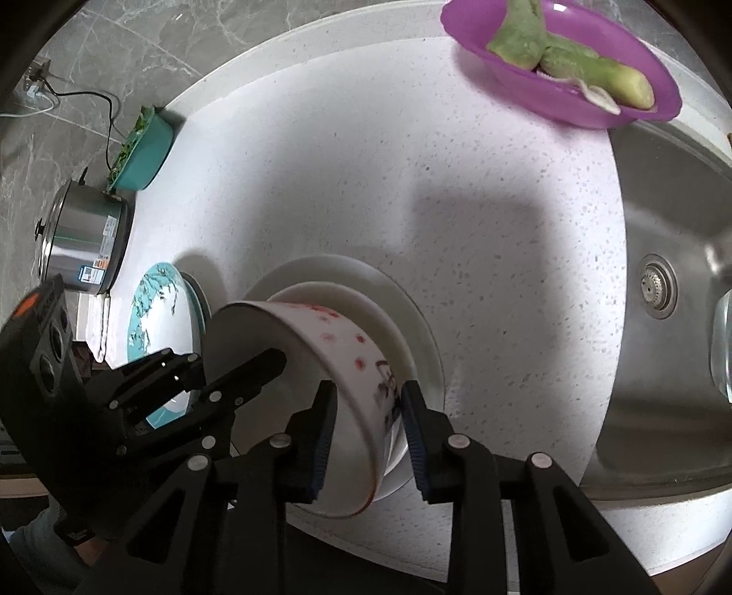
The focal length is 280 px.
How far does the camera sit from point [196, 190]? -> 34.0 centimetres
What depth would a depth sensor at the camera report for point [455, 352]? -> 18.6 centimetres
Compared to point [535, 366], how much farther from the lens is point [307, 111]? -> 10.4 centimetres
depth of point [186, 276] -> 30.8 centimetres
